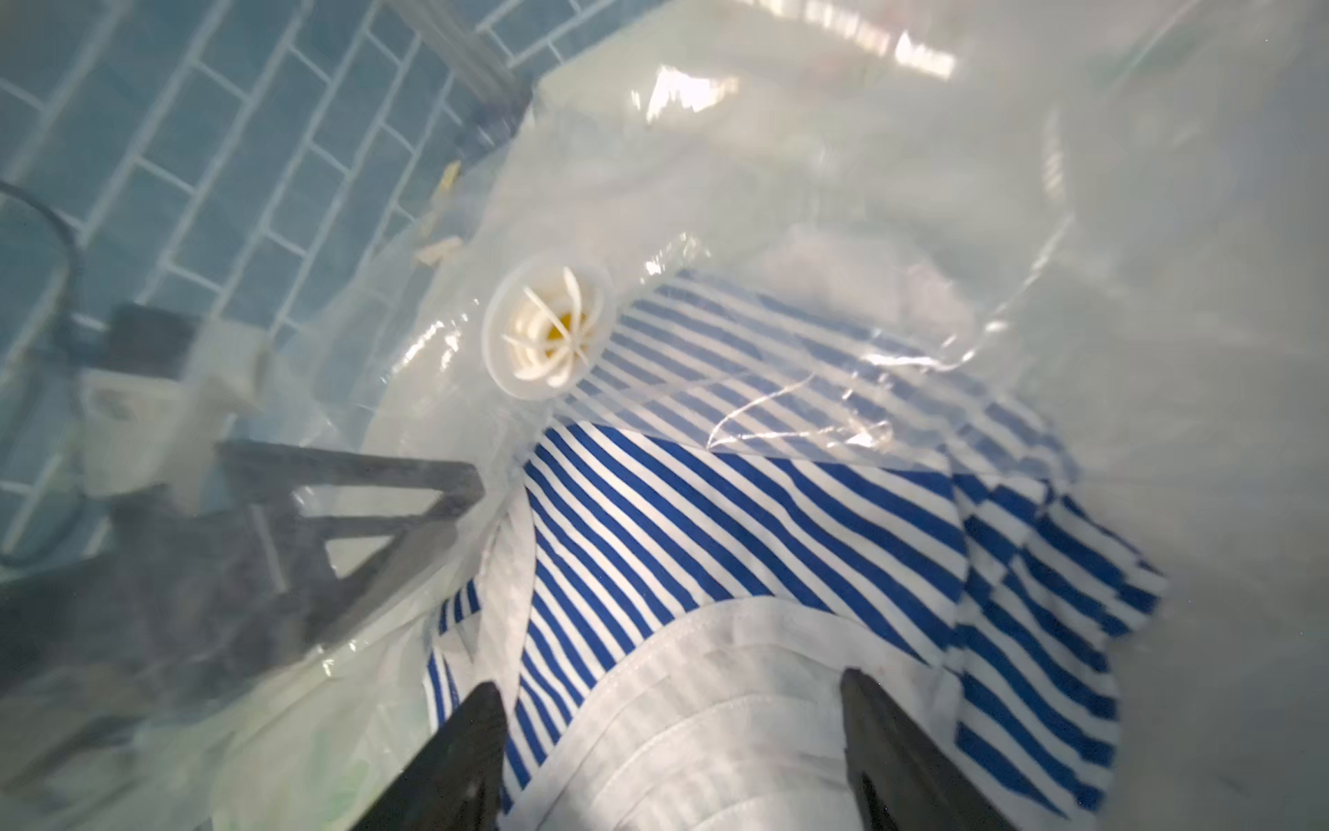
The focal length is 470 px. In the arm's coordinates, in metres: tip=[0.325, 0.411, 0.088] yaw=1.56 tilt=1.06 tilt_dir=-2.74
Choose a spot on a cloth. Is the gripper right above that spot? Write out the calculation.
Cloth: at (893, 514)
Going straight down, the gripper lands at: (793, 687)
Offset right in the image ≈ 0.036 m
Offset up in the image ≈ 0.046 m
Image right, in the arm's axes = (cos(yaw), sin(yaw)) = (cos(1.56), sin(1.56)) = (0.011, 1.000)
Image up, in the arm's axes = (-sin(yaw), cos(yaw)) = (-1.000, 0.011)
Move = offset right × image right + offset up × image up = 0.036 × (0.011, 1.000) + 0.046 × (-1.000, 0.011) = (-0.046, 0.037) m
Goal = tip + move = (0.325, 0.411) + (-0.046, 0.037) = (0.279, 0.448) m
Distance to move = √((-0.046)² + 0.037²) = 0.059 m
Lined up (within 0.02 m)? 0.059 ≥ 0.02, so no
